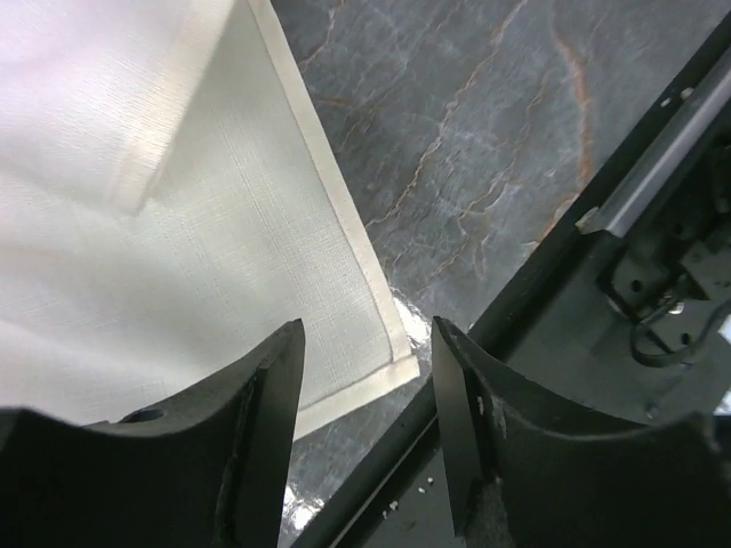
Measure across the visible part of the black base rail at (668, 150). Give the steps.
True span ≈ 1.9 cm
Endpoints: (654, 138), (681, 161)
Span in the image = √((681 - 654)² + (161 - 138)²) = 35 px
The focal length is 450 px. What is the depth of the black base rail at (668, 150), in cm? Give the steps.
Depth = focal length × true span / span in the image = 450 × 1.9 / 35 = 24.4 cm
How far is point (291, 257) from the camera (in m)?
0.19
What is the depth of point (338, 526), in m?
0.19
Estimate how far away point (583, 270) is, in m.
0.22
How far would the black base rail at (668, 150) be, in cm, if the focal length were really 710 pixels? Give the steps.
Depth = focal length × true span / span in the image = 710 × 1.9 / 35 = 38.5 cm
